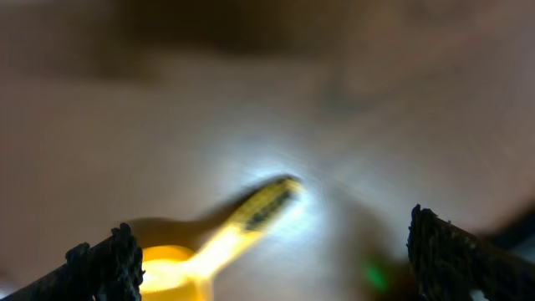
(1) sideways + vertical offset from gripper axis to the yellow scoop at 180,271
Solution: Move the gripper 63 millimeters left and 96 millimeters down.
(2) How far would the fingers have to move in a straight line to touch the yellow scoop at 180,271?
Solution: About 137 millimeters straight-line.
